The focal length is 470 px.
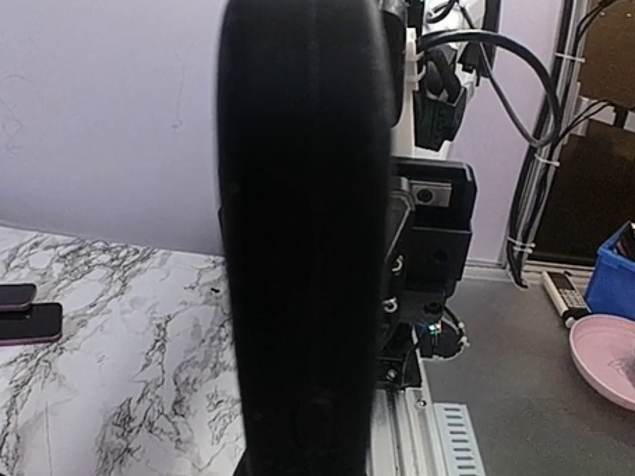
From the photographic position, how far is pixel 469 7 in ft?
1.33

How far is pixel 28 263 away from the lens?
0.60 m

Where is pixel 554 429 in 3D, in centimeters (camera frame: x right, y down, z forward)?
(26.0, 21.0, 44.5)

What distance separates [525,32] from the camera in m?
0.61

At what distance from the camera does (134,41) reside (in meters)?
0.62

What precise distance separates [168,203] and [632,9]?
0.81 m

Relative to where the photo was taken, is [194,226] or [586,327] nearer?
[586,327]

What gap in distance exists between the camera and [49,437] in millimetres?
358

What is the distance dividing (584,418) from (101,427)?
1.683 ft

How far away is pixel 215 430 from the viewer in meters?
0.41

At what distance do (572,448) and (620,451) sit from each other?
0.06 m

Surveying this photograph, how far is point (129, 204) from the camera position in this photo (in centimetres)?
74.1

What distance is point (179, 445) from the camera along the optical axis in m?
0.38

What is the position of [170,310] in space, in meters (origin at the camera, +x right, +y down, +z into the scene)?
(-0.180, 0.091, 0.559)

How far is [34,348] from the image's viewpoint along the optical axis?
17.88 inches

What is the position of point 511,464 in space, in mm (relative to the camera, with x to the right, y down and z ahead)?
(192, 224, 404)

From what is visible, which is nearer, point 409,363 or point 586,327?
point 409,363

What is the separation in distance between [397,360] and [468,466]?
15.3 cm

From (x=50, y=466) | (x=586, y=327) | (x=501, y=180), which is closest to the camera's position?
(x=50, y=466)

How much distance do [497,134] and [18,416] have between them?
73.0 cm

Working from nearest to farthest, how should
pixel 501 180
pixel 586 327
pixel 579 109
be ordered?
pixel 586 327 → pixel 579 109 → pixel 501 180

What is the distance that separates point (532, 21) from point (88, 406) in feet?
2.46

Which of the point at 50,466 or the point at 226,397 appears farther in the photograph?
the point at 226,397
